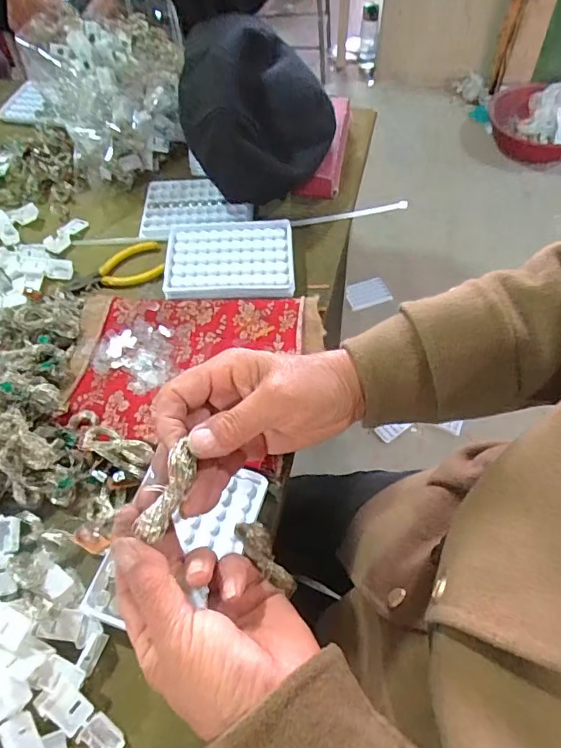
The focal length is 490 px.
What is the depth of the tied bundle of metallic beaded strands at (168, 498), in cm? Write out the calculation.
Edges: (187, 439), (138, 538)
Actual span across the view: about 5.9 cm
Span in the image = sqrt((187 - 138)^2 + (538 - 439)^2) = 110 px
Depth = focal length * actual span / span in the image = 490 * 5.9 / 110 = 26.3 cm
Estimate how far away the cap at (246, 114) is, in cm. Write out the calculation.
Edges: (256, 0), (256, 206)
Actual span across the view: about 23.0 cm
Span in the image = 206 - 0 = 206 px
Depth = focal length * actual span / span in the image = 490 * 23.0 / 206 = 54.7 cm
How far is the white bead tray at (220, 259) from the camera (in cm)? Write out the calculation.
Edges: (164, 261), (293, 259)
Actual span across the view: about 13.4 cm
Span in the image = sqrt((293 - 164)^2 + (261 - 259)^2) = 129 px
Depth = focal length * actual span / span in the image = 490 * 13.4 / 129 = 50.9 cm
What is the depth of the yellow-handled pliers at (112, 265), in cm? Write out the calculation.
Edges: (69, 287), (163, 264)
Actual span across the view: about 10.5 cm
Span in the image = sqrt((163 - 69)^2 + (287 - 264)^2) = 97 px
Depth = focal length * actual span / span in the image = 490 * 10.5 / 97 = 53.0 cm
